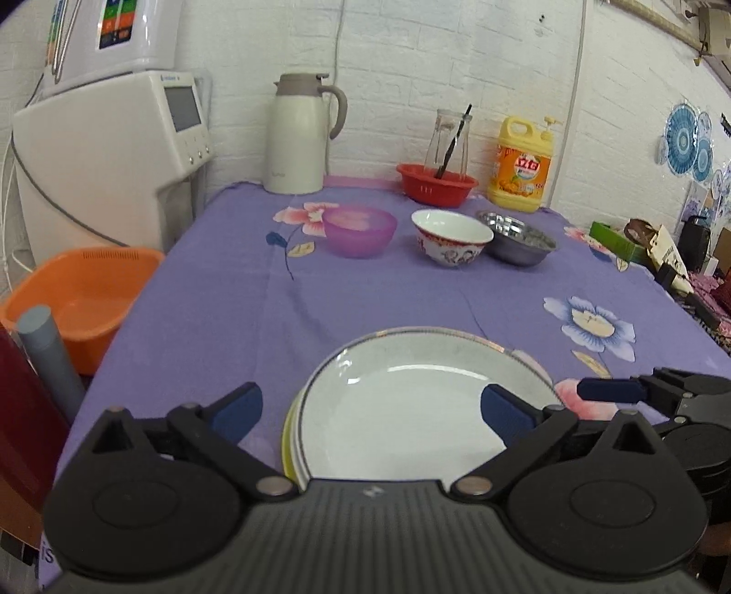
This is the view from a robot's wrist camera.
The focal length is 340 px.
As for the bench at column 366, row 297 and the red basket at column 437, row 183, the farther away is the red basket.
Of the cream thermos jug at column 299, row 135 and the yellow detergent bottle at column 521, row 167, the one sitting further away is the yellow detergent bottle.
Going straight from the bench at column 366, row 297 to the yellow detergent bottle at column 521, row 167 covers 61.5cm.
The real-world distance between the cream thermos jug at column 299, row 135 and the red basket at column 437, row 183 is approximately 29.0cm.
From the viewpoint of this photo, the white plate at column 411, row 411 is 21.7cm away.
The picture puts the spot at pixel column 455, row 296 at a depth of 39.0cm.
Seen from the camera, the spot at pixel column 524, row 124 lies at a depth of 70.9cm.
